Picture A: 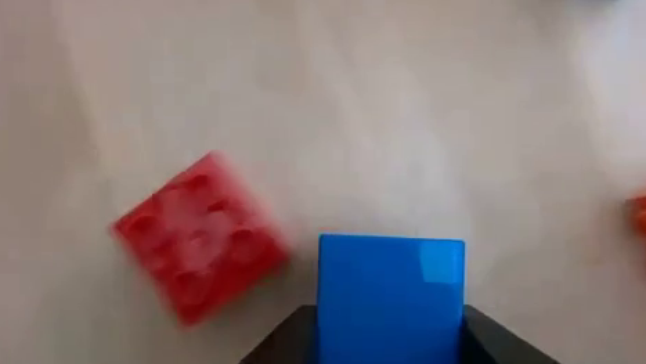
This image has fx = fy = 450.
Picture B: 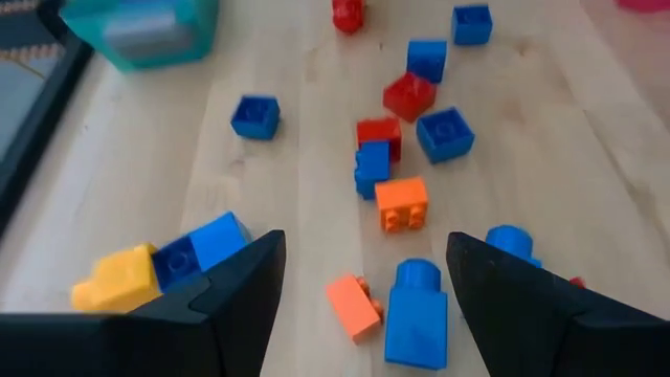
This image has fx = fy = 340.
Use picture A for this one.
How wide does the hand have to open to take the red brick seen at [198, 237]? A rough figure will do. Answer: I'd say 29 millimeters.
